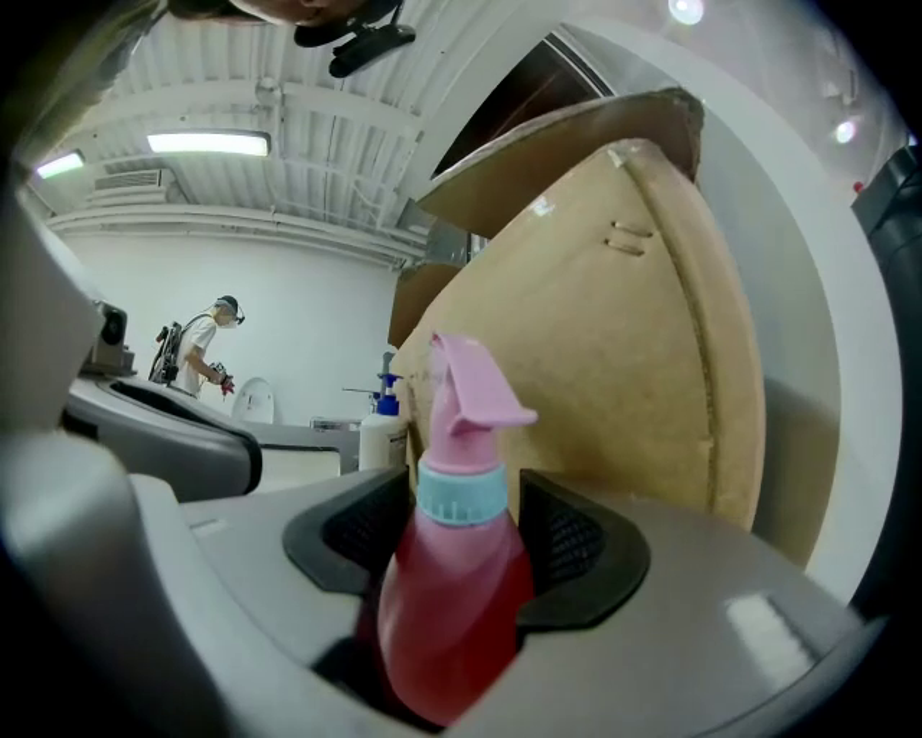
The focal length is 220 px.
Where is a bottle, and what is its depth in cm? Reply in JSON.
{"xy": [382, 431], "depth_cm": 25.0}
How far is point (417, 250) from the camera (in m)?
2.27
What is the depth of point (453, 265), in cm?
46.3
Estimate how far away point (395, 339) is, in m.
0.48
